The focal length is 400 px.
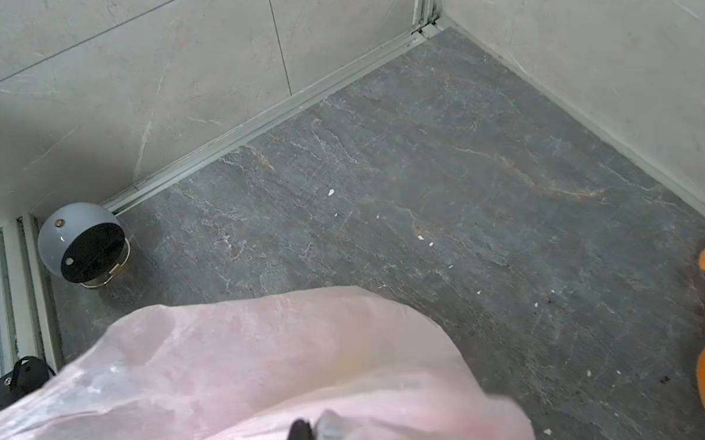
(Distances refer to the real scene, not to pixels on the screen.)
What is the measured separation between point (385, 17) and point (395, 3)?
0.085ft

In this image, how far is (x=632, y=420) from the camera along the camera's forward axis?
39.0cm

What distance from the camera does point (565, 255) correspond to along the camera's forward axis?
468 mm

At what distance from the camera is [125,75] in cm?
50.2

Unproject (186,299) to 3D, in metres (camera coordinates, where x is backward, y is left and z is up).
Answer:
(-0.470, 0.204, -0.091)

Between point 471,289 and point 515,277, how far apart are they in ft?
0.165

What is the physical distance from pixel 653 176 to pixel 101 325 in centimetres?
68.8

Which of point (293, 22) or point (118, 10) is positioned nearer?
point (118, 10)

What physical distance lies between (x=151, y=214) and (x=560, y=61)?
1.974 feet

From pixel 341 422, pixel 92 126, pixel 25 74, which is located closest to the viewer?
pixel 341 422

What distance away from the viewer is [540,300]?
446 mm

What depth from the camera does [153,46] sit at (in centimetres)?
49.7

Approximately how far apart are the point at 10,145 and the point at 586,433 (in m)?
0.718

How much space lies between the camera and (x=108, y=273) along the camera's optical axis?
1.611 feet

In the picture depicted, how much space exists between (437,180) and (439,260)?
10.6cm

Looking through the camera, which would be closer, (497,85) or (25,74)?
(25,74)

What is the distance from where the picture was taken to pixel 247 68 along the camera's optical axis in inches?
23.65

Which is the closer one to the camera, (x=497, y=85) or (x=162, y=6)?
(x=162, y=6)

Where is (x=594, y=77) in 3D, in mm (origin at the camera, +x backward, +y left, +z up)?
(-540, -310, 173)

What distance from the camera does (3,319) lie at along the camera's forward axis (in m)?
0.469

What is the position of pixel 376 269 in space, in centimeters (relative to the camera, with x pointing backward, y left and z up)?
(-47.4, -2.5, -5.5)

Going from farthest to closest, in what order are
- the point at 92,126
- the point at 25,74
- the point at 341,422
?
the point at 92,126, the point at 25,74, the point at 341,422

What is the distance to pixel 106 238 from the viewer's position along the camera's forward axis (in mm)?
457
